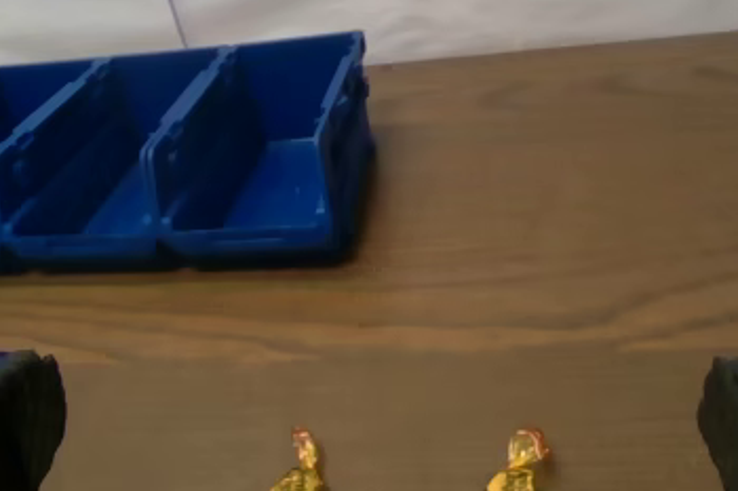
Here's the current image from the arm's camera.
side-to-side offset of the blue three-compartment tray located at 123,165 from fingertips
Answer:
20cm left
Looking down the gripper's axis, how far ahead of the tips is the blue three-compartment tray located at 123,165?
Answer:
36cm
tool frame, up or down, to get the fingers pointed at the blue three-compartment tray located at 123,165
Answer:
down
